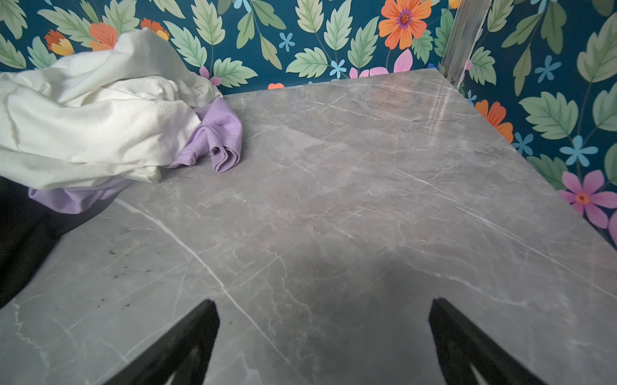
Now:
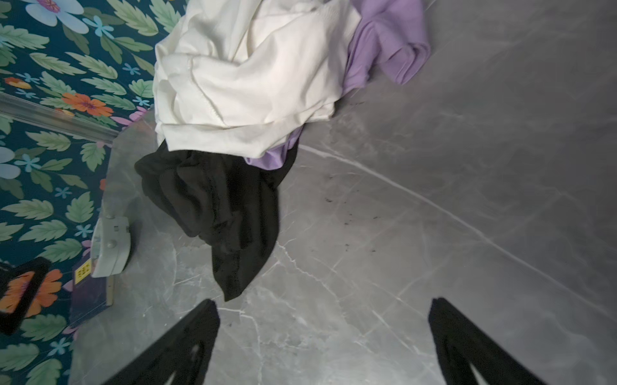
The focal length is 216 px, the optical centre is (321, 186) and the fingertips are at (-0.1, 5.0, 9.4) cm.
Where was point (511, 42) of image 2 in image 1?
[284, 166]
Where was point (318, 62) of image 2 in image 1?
[147, 133]
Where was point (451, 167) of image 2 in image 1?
[225, 233]
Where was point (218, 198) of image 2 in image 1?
out of view
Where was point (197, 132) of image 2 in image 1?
out of view
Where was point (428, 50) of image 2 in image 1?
[238, 156]
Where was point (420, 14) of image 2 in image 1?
[238, 134]
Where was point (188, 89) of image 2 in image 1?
out of view
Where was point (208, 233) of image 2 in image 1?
out of view
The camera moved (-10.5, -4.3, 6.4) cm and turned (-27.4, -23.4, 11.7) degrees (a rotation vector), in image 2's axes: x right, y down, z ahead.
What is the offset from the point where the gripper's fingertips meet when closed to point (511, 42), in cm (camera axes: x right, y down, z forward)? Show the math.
In image 1: (284, 166)
Lens distortion: small
Corrected for the turn = (284, 166) rotated by (27.4, 23.4, -11.7) degrees = (360, 46)
Parallax in x = 360 - 511 = -151 px
Pixels from centre = 360 - 321 = 39 px
Depth = (focal length * move right - pixels from centre * move ahead) / parallax = (216 * (-10.5) - 39 * 6.4) / (-151) = (-2268 - 249.6) / (-151) = -2517.6 / (-151) = 16.7 cm
Right of the camera ~ 14.7 cm
Down from the camera ~ -10.6 cm
From the fingertips = (right, down, depth) - fingertips = (14.7, -10.6, 16.7) - (-0.1, 5.0, 9.4) = (14.8, -15.6, 7.3) cm
Between the fingers? no
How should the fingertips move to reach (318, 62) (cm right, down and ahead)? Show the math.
In image 1: (147, 133)
Lens distortion: small
Corrected for the turn = (147, 133) rotated by (27.4, 23.4, -11.7) degrees = (226, 59)
Parallax in x = 226 - 318 = -92 px
Pixels from centre = 226 - 321 = -95 px
Depth = (focal length * move right - pixels from centre * move ahead) / parallax = (216 * (-10.5) - (-95) * 6.4) / (-92) = (-2268 - (-608)) / (-92) = -1660 / (-92) = 18.0 cm
Right of the camera ~ -0.2 cm
Down from the camera ~ -9.8 cm
From the fingertips = (right, down, depth) - fingertips = (-0.2, -9.8, 18.0) - (-0.1, 5.0, 9.4) = (-0.1, -14.8, 8.6) cm
Between the fingers? no
